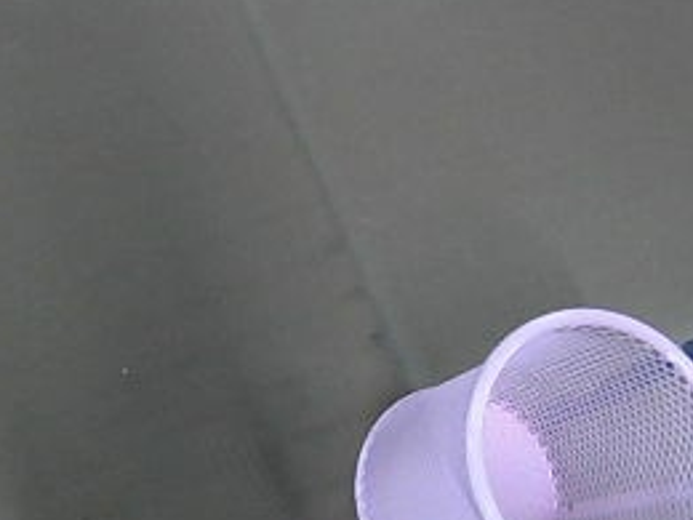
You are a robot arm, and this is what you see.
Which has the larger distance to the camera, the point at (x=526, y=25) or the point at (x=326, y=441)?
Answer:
The point at (x=526, y=25)
